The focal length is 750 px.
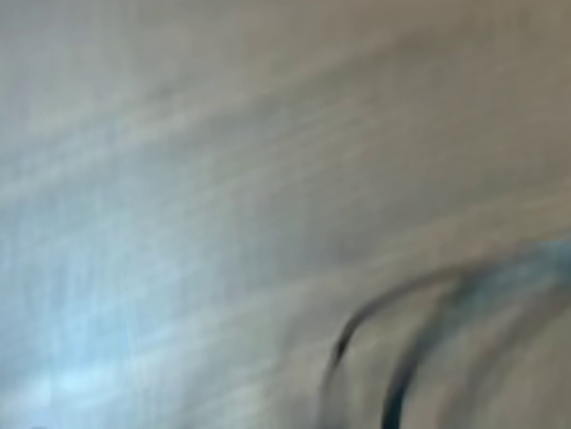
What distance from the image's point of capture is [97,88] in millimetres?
394

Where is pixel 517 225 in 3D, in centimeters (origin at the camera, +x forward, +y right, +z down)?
(46.3, 14.9, 0.7)

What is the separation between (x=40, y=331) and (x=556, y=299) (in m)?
0.299

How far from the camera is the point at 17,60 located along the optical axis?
15.14 inches

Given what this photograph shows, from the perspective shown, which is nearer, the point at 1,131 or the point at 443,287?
the point at 1,131

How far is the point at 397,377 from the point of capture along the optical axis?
0.409 meters

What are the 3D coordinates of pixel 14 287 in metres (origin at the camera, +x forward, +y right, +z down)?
(0.358, -0.118, 0.033)

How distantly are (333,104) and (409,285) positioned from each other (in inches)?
4.50

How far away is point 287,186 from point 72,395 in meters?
0.149

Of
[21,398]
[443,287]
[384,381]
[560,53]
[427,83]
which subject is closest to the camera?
[21,398]

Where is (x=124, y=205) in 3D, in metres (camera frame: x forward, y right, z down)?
(0.383, -0.076, -0.004)

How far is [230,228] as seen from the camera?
0.398 meters

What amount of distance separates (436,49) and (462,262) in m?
0.141

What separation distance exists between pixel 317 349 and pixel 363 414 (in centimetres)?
4.3

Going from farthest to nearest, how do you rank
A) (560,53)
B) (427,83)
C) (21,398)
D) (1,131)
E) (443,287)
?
(560,53), (427,83), (443,287), (1,131), (21,398)

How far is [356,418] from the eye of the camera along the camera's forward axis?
395mm

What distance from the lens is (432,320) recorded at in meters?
0.425

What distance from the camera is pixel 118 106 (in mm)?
395

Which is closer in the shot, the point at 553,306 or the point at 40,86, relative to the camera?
the point at 40,86

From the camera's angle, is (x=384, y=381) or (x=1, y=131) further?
(x=384, y=381)

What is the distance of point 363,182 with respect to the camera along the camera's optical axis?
432 mm

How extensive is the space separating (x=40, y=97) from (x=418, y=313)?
226mm

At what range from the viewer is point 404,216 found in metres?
0.436
